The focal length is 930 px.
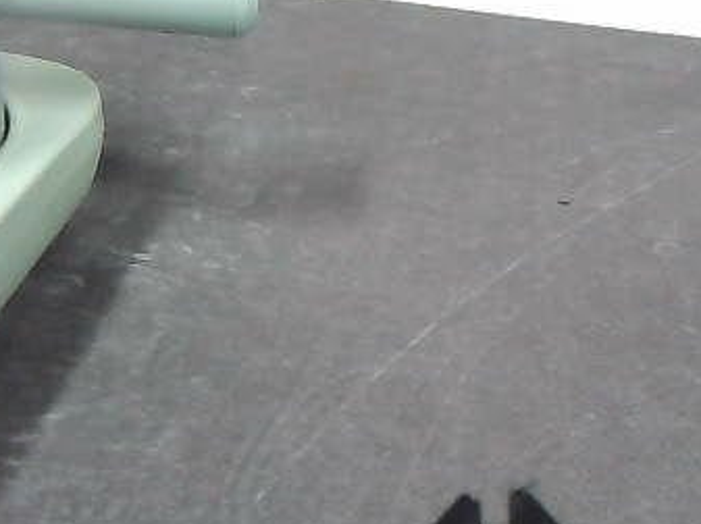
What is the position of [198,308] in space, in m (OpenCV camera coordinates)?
(-0.055, 0.018, 0.360)

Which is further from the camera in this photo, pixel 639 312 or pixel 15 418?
pixel 639 312

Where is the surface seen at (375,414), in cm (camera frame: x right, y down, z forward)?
(0.8, 5.1, 31.3)

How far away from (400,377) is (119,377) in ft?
0.30

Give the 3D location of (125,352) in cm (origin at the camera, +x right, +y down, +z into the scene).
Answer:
(-7.6, 3.1, 33.6)

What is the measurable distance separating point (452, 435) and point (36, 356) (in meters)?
0.14

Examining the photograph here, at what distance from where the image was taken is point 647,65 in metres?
0.62

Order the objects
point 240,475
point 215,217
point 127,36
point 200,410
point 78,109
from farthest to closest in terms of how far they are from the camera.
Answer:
point 127,36, point 215,217, point 78,109, point 200,410, point 240,475

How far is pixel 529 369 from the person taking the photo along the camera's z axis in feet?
1.10

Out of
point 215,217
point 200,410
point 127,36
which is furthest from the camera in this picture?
point 127,36

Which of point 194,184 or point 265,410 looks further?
point 194,184

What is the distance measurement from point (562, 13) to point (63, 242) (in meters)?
0.43

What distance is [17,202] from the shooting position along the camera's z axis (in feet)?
1.02

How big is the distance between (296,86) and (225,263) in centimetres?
19.1

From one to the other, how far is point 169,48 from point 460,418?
1.158 feet

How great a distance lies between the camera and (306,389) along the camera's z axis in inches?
12.68

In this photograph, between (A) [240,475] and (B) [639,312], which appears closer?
(A) [240,475]

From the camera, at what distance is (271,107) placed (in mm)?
520

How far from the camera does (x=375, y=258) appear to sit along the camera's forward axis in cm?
39.6

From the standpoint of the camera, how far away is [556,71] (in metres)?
0.60

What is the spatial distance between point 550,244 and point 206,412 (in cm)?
17.9

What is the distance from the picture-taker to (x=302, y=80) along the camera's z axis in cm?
55.5

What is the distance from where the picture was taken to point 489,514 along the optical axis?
276 millimetres
